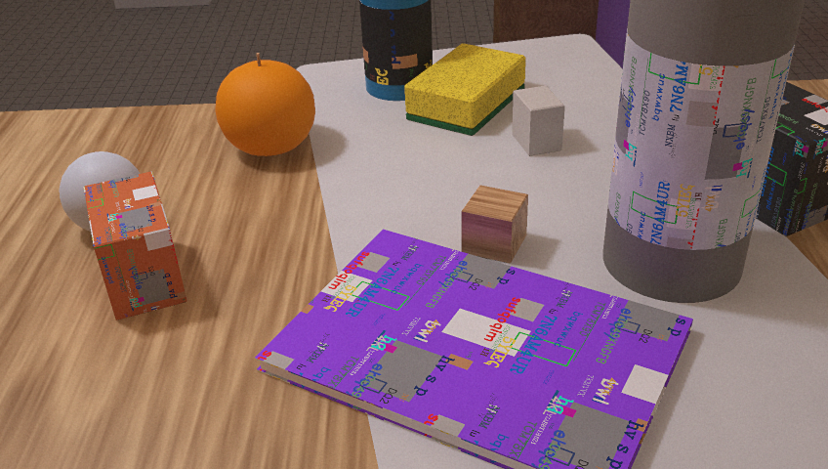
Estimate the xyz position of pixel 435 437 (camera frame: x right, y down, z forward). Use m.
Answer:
(0.011, 0.104, 0.444)

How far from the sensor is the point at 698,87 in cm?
44.7

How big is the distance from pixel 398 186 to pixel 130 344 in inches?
9.12

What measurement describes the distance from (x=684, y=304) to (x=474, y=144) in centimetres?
23.9

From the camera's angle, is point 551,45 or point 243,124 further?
point 551,45

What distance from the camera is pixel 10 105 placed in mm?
2841

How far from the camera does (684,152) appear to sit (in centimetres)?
47.0

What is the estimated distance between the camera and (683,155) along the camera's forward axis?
1.546 ft

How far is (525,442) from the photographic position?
0.428 meters

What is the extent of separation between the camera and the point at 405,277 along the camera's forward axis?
0.541 m

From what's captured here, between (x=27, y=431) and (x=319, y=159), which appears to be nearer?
(x=27, y=431)

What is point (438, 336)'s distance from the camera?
0.494m

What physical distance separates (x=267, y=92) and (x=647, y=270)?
0.310 meters

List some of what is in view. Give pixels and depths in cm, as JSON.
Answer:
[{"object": "book", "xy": [483, 356], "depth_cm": 48.0}, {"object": "block", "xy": [538, 120], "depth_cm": 66.3}]

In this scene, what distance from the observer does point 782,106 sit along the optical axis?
1.906ft

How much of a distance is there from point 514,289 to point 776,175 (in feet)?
0.645

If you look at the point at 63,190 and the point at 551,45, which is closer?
the point at 63,190

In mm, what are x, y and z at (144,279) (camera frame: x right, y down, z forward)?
(-164, 28, 525)
